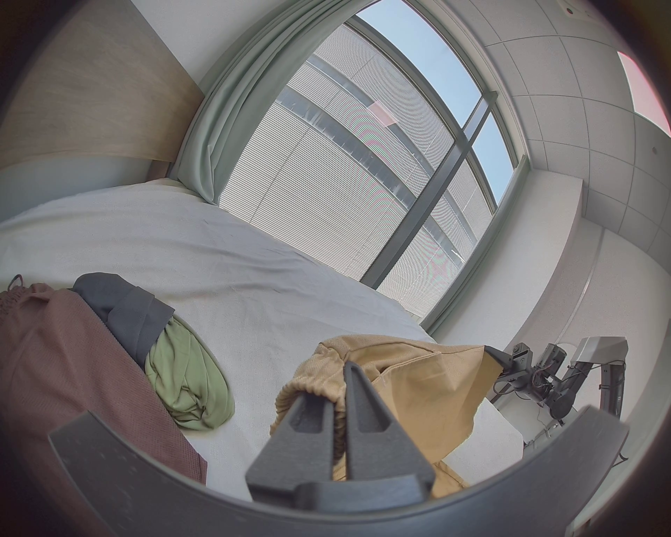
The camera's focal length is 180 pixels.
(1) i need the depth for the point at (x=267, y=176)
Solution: ~95.4 cm
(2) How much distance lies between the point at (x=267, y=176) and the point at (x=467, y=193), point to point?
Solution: ~182.7 cm
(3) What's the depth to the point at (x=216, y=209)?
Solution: ~78.8 cm
